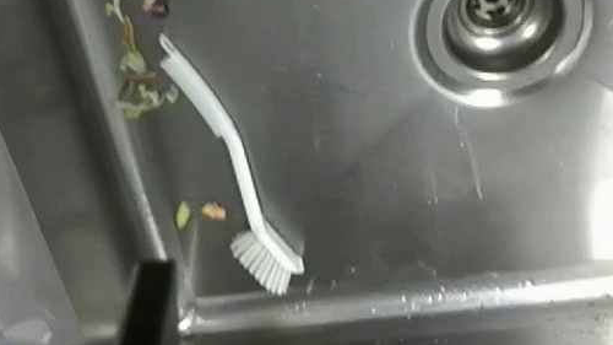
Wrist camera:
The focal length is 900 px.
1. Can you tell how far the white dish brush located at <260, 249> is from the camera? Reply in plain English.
Estimated at 0.770 metres.
